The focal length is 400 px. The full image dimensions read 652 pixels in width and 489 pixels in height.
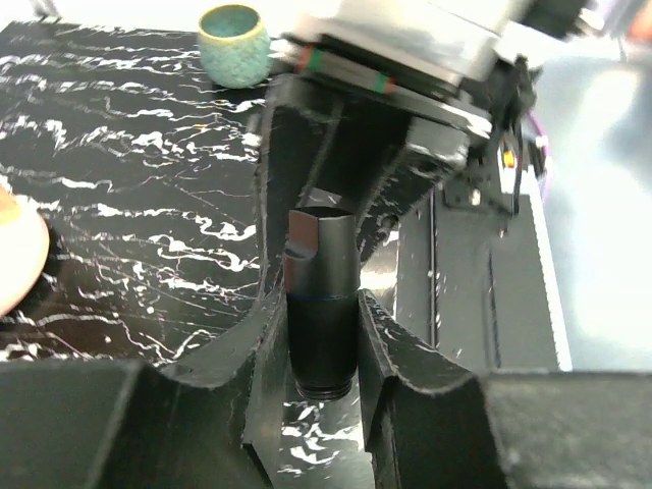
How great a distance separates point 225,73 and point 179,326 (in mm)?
365

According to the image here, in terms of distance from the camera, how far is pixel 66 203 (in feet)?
1.61

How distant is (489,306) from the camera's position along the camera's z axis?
0.42m

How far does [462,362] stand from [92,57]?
72.0 centimetres

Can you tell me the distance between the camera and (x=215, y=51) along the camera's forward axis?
1.761 feet

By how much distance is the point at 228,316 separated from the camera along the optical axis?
1.358 feet

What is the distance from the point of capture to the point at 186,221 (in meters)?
0.48

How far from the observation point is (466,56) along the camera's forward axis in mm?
127

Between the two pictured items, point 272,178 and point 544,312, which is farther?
point 544,312

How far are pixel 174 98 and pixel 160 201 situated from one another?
0.640 feet

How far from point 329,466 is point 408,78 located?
1.066ft

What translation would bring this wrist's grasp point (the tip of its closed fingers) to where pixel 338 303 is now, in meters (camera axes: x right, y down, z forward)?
(0.005, -0.002, -0.027)

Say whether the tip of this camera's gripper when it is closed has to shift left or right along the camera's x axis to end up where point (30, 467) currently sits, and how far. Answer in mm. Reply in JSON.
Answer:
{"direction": "left", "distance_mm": 20}

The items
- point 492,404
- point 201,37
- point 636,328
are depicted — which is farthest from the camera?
point 201,37

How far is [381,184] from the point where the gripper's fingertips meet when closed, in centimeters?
4.9

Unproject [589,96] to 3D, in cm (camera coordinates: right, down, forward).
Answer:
(39.6, -23.0, 59.3)

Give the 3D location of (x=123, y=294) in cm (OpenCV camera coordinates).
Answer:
(-22.0, 5.0, 42.7)

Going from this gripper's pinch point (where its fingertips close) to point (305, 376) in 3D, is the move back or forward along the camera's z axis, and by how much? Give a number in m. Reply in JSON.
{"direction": "back", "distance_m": 0.019}

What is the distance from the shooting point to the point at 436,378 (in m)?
0.07

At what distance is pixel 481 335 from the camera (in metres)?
0.40

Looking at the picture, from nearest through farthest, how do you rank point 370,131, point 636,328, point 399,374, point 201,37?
point 399,374
point 370,131
point 636,328
point 201,37

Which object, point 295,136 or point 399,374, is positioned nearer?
point 399,374

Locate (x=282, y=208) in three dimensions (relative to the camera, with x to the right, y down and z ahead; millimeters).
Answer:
(-18, -16, 161)

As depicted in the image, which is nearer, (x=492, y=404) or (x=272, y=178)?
(x=492, y=404)

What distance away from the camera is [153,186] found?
50.4 centimetres

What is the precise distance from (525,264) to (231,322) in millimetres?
327

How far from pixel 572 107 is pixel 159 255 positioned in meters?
0.61
